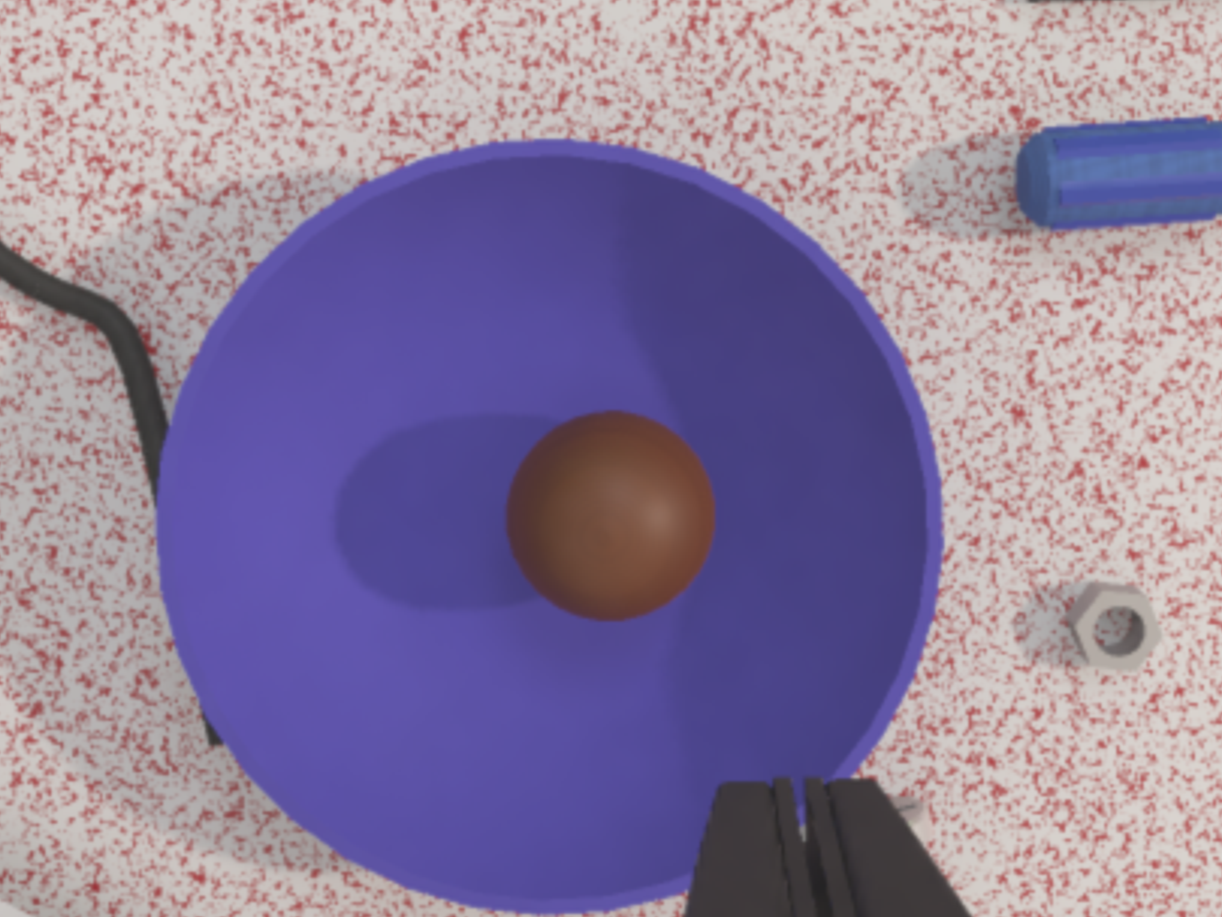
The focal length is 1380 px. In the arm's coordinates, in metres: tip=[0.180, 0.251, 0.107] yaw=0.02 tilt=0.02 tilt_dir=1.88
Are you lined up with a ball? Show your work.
Ball: at (611, 517)
Going straight down, the gripper lands at: (742, 527)
Offset right in the image ≈ -0.024 m
Offset up in the image ≈ 0.009 m
Image right, in the arm's axes = (cos(yaw), sin(yaw)) = (cos(0.02), sin(0.02)) = (1.000, 0.020)
Image up, in the arm's axes = (-sin(yaw), cos(yaw)) = (-0.020, 1.000)
Move = offset right × image right + offset up × image up = -0.024 × (1.000, 0.020) + 0.009 × (-0.020, 1.000) = (-0.024, 0.009) m
New position = tip + move = (0.180, 0.251) + (-0.024, 0.009) = (0.156, 0.260) m
Distance to move = √((-0.024)² + 0.009²) = 0.026 m
Lined up (within 0.02 m)? 0.026 ≥ 0.02, so no
